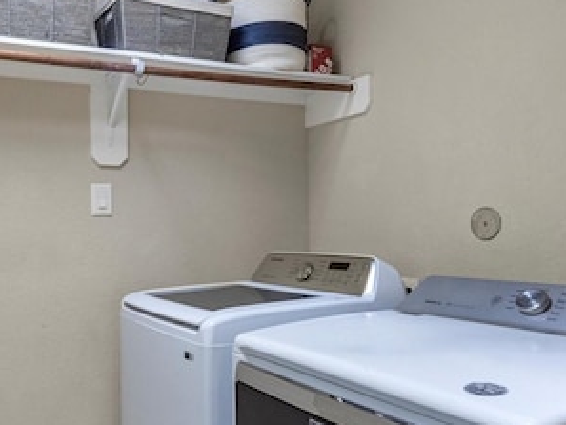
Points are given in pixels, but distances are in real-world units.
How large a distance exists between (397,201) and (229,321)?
89cm

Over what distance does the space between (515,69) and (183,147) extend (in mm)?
1070

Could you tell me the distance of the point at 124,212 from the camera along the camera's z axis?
198 centimetres

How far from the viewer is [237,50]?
2.01 metres

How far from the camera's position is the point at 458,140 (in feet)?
6.03

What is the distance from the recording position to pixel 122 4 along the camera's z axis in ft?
5.59

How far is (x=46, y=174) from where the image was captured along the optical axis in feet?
5.99

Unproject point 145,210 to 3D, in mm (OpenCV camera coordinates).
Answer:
(-502, -7, 2026)

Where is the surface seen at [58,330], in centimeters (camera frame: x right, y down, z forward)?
(-76, 40, 184)

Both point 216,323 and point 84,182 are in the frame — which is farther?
point 84,182

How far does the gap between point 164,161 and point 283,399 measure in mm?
1179

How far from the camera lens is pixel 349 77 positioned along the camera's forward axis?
7.18 ft

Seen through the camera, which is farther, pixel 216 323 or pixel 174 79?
pixel 174 79

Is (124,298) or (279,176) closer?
(124,298)

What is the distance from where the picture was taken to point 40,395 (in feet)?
5.92

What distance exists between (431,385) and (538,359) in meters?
0.26

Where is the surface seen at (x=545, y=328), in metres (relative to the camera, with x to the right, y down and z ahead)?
(0.51, 0.23, 1.29)

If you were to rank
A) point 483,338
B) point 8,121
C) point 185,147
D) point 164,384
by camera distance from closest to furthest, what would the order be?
point 483,338
point 164,384
point 8,121
point 185,147

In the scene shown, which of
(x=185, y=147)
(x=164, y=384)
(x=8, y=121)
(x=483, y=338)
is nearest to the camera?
(x=483, y=338)

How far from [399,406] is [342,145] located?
1.43 meters

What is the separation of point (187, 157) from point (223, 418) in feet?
3.56

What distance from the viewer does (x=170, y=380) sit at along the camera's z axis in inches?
56.7

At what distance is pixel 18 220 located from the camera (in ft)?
5.81
